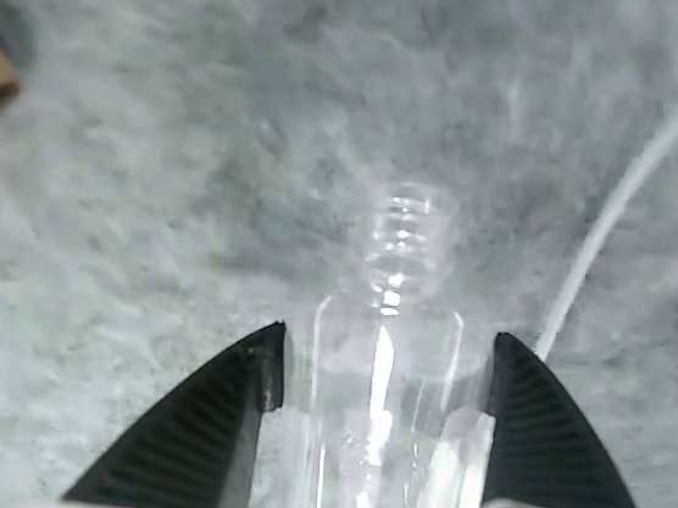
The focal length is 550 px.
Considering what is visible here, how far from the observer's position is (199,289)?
140 mm

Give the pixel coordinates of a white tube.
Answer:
(626, 194)

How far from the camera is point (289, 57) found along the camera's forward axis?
0.113 m

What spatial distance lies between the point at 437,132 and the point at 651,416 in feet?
0.370

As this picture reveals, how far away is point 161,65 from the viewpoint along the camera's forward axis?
0.368ft

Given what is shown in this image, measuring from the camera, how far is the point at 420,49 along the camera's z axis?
113 millimetres

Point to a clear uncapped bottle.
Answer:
(392,351)

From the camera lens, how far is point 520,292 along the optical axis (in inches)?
5.70

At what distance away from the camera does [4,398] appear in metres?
0.155

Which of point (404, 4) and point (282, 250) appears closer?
point (404, 4)

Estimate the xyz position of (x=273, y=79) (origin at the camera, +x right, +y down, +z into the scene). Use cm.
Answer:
(-1.4, -3.6, 11.5)

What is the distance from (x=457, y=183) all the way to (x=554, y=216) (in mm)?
27

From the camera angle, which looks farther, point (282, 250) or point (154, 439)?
point (282, 250)

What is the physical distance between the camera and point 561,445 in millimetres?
92

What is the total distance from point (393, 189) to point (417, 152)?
0.033 feet

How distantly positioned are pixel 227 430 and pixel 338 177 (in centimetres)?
6.0

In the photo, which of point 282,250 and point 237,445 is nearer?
point 237,445

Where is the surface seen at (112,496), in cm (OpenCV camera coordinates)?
(-3.3, 3.5, 8.1)

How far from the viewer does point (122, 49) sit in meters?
0.110
